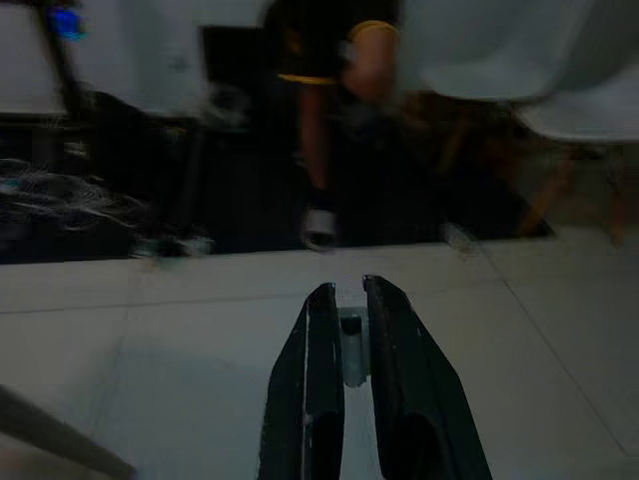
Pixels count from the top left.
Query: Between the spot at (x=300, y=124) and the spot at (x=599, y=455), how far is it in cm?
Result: 109.2
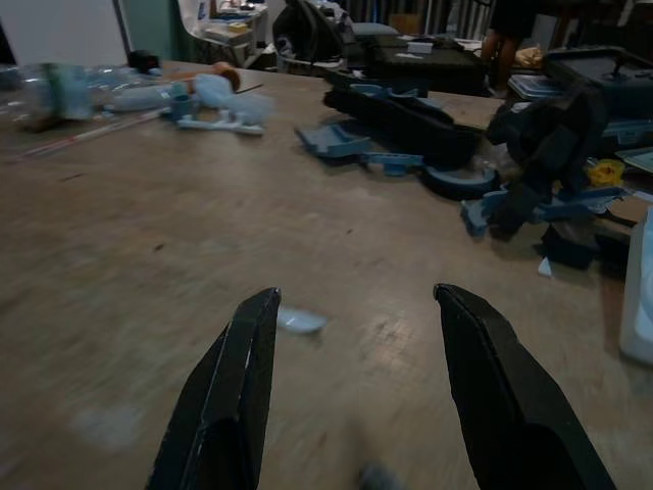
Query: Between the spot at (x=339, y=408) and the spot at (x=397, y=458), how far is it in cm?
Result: 3.2
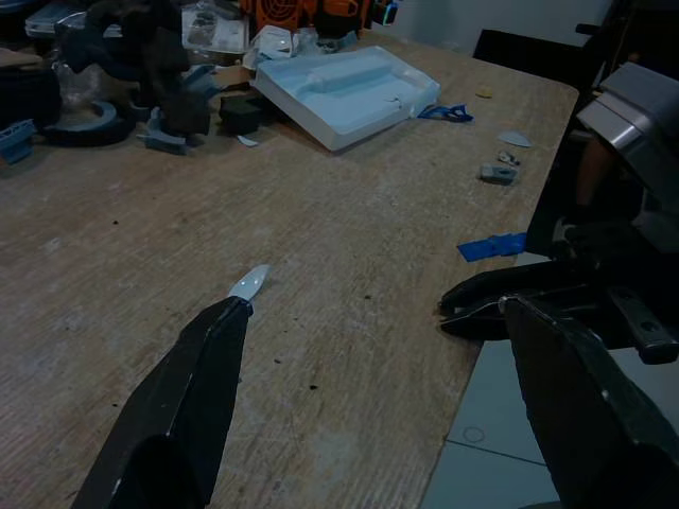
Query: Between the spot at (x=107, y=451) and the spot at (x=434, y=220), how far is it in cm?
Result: 28.5
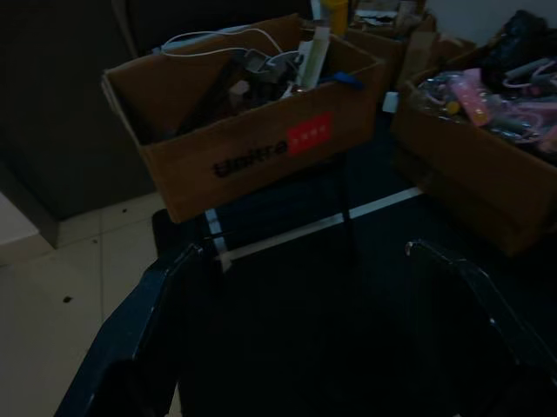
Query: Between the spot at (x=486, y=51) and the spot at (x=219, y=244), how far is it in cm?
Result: 102.1
